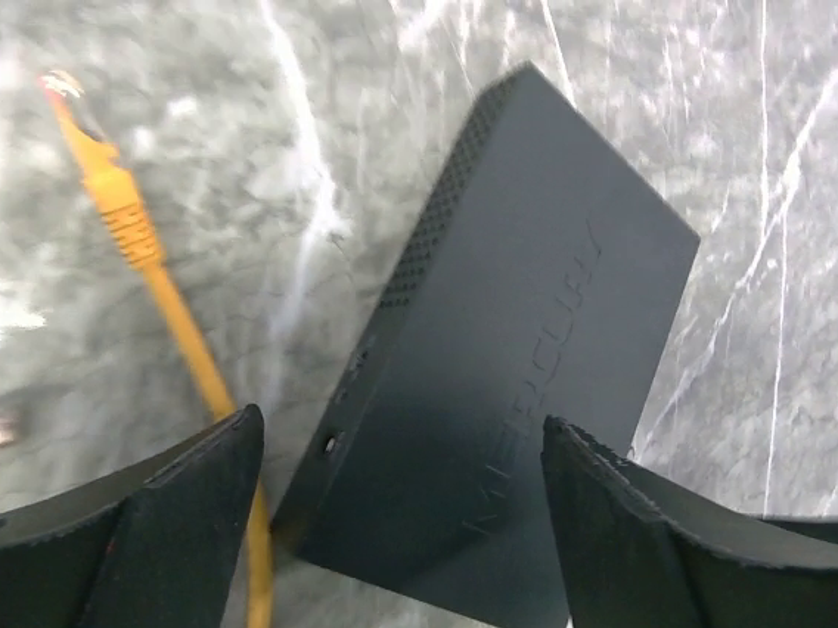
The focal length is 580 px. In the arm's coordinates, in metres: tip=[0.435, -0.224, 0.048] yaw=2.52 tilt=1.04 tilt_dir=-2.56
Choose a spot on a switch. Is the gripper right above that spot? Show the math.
Switch: at (530, 325)
Spot straight below the gripper: (392, 425)
Offset right in the image ~ 0.046 m
Offset up in the image ~ 0.029 m
Image right, in the arm's axes = (cos(yaw), sin(yaw)) = (cos(2.52), sin(2.52)) = (-0.813, 0.582)
Image up, in the arm's axes = (-sin(yaw), cos(yaw)) = (-0.582, -0.813)
Move = offset right * image right + offset up * image up = 0.046 * (-0.813, 0.582) + 0.029 * (-0.582, -0.813) = (-0.054, 0.003) m
Goal = tip + move = (0.435, -0.224) + (-0.054, 0.003) = (0.381, -0.221) m
Distance to move = sqrt((-0.054)**2 + 0.003**2) = 0.054 m
Lined up (within 0.02 m)? 0.054 >= 0.02, so no
